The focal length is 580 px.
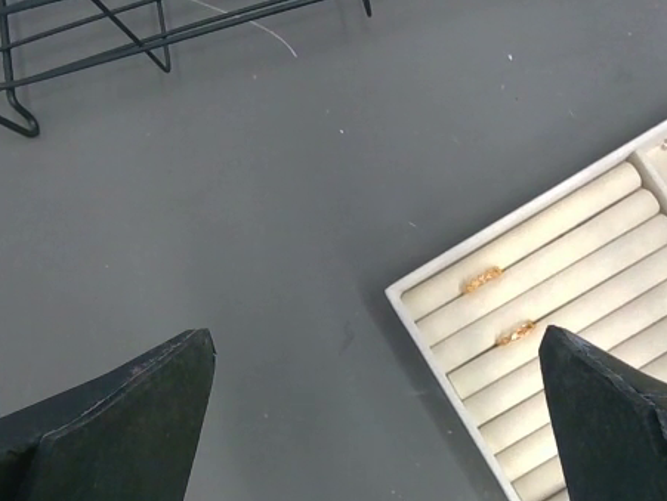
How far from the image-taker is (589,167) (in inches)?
10.98

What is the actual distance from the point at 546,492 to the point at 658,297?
11.1cm

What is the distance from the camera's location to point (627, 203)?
0.944 feet

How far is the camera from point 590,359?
4.46 inches

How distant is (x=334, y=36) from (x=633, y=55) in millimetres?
171

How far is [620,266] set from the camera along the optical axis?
0.283 meters

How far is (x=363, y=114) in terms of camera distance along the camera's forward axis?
33.6 centimetres

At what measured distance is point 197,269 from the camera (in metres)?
0.335

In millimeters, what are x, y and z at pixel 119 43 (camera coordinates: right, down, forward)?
(-133, -129, 370)

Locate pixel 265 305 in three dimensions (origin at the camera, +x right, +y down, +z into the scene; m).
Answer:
(-0.038, 0.031, 0.324)

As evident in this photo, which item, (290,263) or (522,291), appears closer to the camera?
(522,291)

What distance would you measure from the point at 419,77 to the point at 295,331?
162 millimetres

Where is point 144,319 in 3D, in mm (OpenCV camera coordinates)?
(-108, 40, 335)

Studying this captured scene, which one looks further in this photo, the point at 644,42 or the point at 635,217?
the point at 644,42

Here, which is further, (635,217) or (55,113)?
(55,113)

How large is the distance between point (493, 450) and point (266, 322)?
13.7 centimetres

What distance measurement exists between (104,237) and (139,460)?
265mm

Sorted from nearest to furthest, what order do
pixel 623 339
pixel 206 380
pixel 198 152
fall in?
1. pixel 206 380
2. pixel 623 339
3. pixel 198 152

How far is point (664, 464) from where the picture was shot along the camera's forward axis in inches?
3.19

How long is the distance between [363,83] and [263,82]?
6.0 cm

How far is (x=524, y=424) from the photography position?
0.904 ft

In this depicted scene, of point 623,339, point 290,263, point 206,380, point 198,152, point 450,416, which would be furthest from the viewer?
point 198,152

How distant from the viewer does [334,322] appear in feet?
1.037
